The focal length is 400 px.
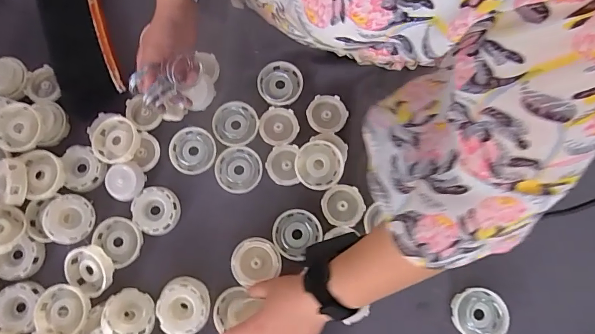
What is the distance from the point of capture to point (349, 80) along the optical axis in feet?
1.92

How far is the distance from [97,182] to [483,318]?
21.57 inches

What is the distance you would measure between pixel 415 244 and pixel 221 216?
282mm

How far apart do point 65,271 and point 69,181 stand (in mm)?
120

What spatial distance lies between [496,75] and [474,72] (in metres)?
0.01

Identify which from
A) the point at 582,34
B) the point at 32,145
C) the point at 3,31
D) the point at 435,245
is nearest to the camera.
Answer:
the point at 582,34

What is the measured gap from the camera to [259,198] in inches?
21.66

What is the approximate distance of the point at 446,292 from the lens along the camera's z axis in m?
0.56

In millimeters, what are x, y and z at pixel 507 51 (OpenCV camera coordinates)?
(118, -66, 234)

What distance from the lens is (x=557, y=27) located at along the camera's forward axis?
207 millimetres

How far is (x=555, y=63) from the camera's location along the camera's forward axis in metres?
0.22

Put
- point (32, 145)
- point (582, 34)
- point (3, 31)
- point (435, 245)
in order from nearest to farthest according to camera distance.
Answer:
point (582, 34) < point (435, 245) < point (32, 145) < point (3, 31)

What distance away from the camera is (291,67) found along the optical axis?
0.58 m

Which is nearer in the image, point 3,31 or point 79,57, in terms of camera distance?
point 79,57

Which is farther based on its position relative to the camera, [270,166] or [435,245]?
[270,166]

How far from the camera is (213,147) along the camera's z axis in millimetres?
551

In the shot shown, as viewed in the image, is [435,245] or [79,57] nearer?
[435,245]

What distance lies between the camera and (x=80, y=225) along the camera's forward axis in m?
0.52

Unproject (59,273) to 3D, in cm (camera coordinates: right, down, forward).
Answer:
(-31.8, 14.2, 51.0)

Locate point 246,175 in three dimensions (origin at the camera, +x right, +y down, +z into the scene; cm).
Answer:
(-7.4, 1.2, 55.4)

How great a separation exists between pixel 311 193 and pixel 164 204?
0.659 ft

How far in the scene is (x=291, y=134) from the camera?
1.841ft

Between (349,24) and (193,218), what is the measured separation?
357 mm
